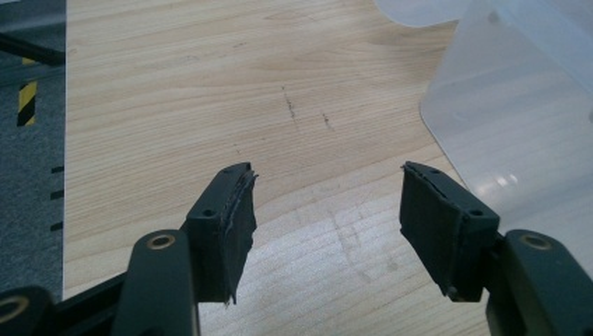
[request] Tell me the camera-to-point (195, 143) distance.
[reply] 20.0 centimeters
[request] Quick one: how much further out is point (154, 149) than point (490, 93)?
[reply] 4.6 centimeters
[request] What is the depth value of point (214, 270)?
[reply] 7.2 centimeters
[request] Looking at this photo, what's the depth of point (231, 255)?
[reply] 7.7 centimeters
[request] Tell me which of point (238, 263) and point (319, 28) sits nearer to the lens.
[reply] Point (238, 263)
